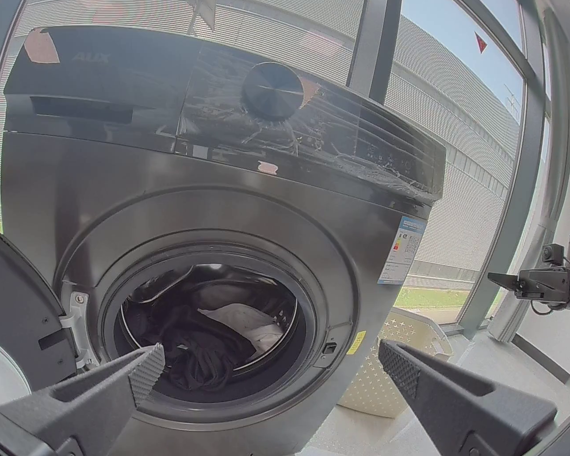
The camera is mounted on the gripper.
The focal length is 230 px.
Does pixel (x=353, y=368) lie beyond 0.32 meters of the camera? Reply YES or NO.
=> YES
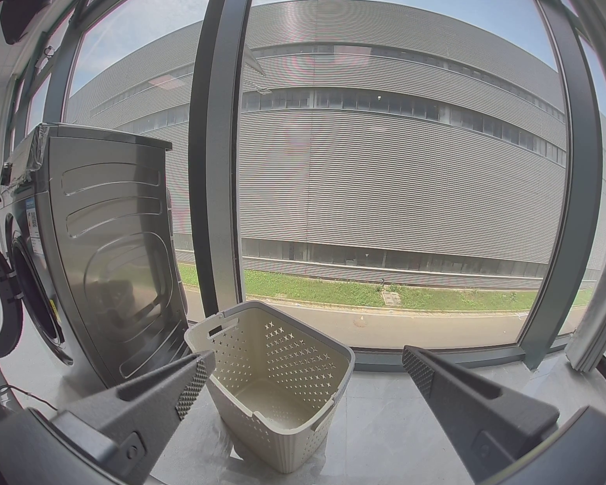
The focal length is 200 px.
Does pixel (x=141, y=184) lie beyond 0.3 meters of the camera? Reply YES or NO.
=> YES
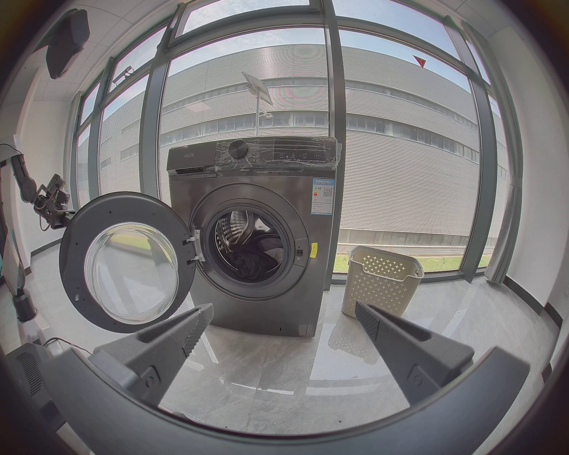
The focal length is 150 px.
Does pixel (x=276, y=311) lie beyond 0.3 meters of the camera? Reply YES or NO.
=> YES
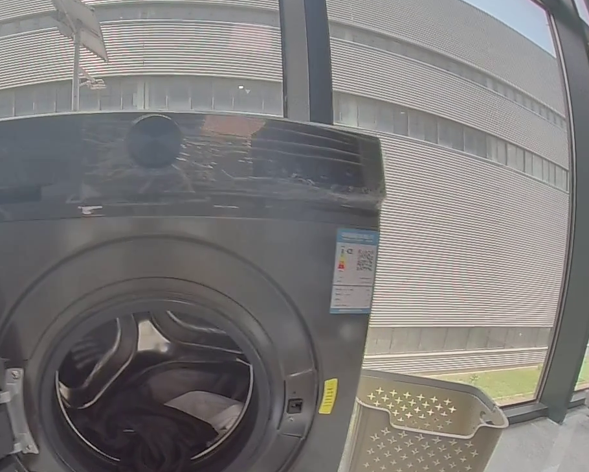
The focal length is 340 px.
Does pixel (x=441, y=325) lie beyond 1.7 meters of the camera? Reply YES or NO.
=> NO
